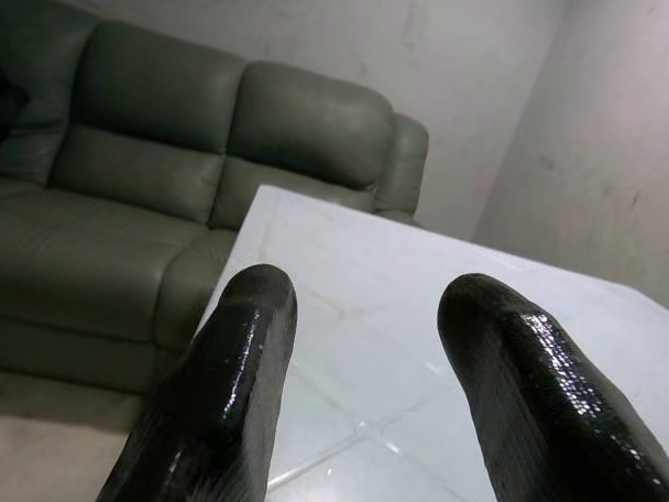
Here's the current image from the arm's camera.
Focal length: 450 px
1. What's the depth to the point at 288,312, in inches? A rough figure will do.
The depth is 4 inches.
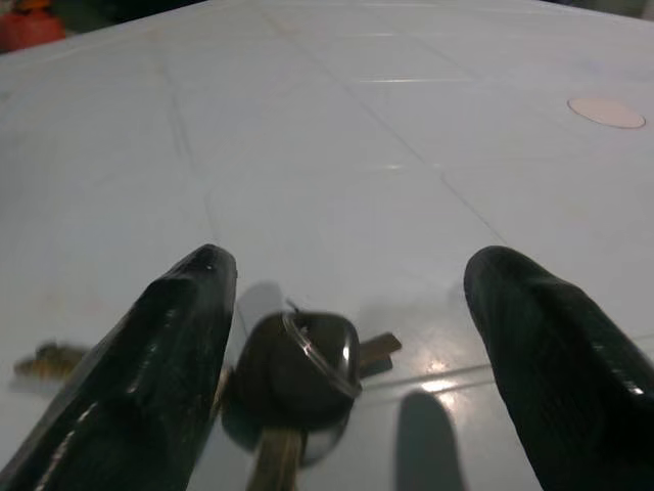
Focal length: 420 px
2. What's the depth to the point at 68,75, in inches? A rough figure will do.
The depth is 10 inches.
